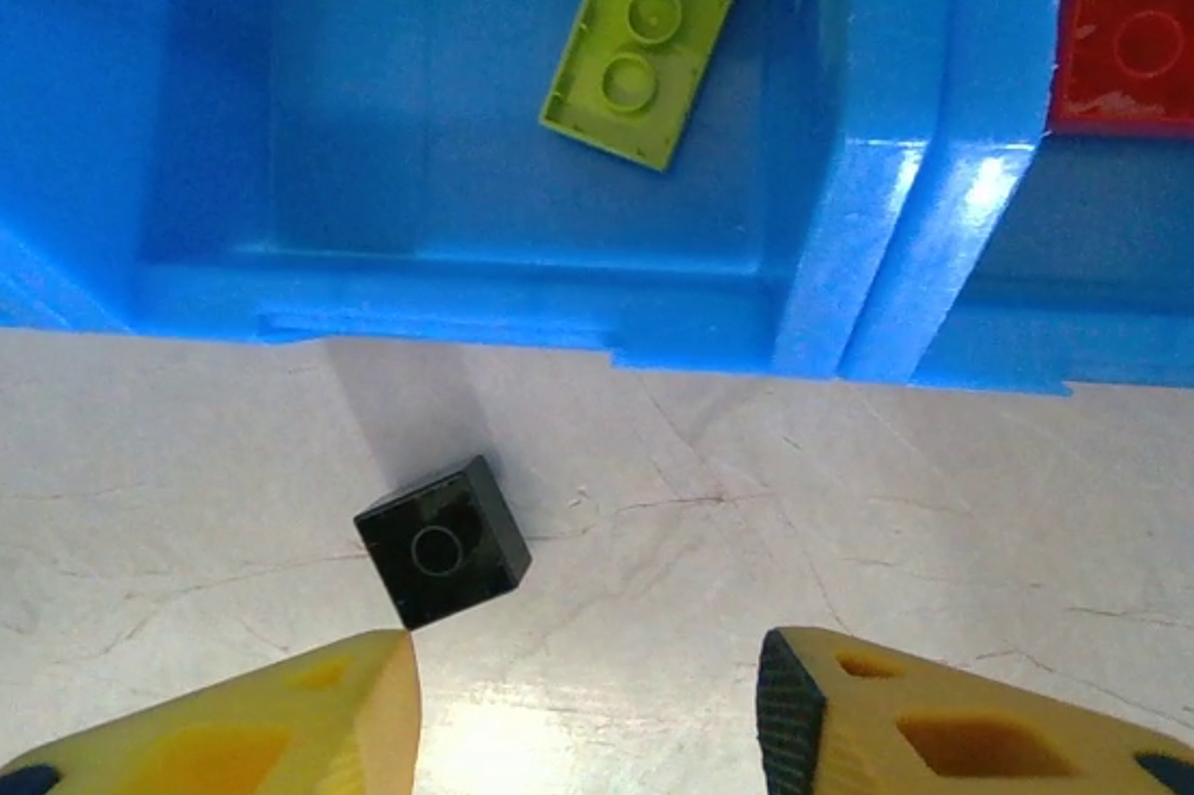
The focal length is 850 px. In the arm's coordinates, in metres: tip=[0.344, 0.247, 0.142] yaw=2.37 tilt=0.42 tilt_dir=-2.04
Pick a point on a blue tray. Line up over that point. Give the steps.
Blue tray: pixel (910, 160)
Where the gripper would land: (651, 462)
Error right in the picture ≈ 0.036 m
Error up in the picture ≈ 0.057 m
Picture right, in the arm's axes = (cos(yaw), sin(yaw)) = (cos(2.37), sin(2.37)) = (-0.717, 0.697)
Picture up, in the arm's axes = (-sin(yaw), cos(yaw)) = (-0.697, -0.717)
Move = error right · picture right + error up · picture up = 0.036 · (-0.717, 0.697) + 0.057 · (-0.697, -0.717) = (-0.066, -0.016) m
Goal = tip + move = (0.344, 0.247) + (-0.066, -0.016) = (0.278, 0.231) m
Length of the move = √((-0.066)² + (-0.016)²) = 0.068 m
Lined up to begin with (within 0.02 m)? 0.068 ≥ 0.02, so no
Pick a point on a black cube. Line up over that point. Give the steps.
Black cube: pixel (442, 541)
Where the gripper would land: (651, 462)
Error right in the picture ≈ -0.050 m
Error up in the picture ≈ -0.016 m
Picture right, in the arm's axes = (cos(yaw), sin(yaw)) = (cos(2.37), sin(2.37)) = (-0.717, 0.697)
Picture up, in the arm's axes = (-sin(yaw), cos(yaw)) = (-0.697, -0.717)
Move = error right · picture right + error up · picture up = -0.050 · (-0.717, 0.697) + (-0.016) · (-0.697, -0.717) = (0.047, -0.023) m
Goal = tip + move = (0.344, 0.247) + (0.047, -0.023) = (0.391, 0.224) m
Length of the move = √(0.047² + (-0.023)²) = 0.052 m
Lined up to begin with (within 0.02 m)? 0.052 ≥ 0.02, so no
